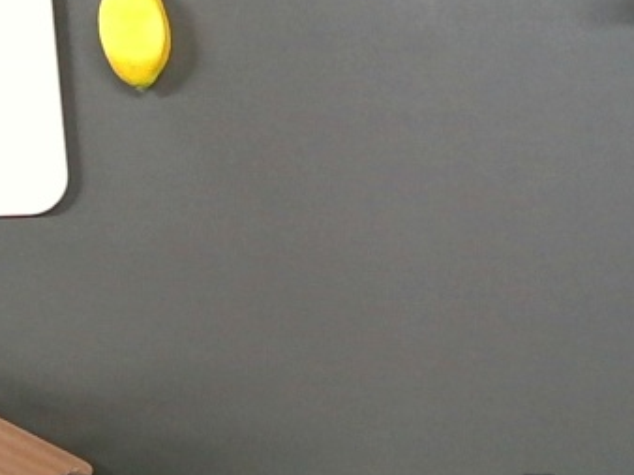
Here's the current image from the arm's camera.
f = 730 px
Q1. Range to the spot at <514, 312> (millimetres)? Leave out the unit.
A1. 662

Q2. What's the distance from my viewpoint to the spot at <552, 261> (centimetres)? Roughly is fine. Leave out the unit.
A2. 65

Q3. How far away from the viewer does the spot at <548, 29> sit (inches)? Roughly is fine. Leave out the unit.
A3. 25

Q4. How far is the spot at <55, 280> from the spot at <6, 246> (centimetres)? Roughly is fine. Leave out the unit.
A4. 5

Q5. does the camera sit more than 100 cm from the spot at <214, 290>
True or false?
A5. False.

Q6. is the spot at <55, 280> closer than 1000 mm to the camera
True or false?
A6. True.

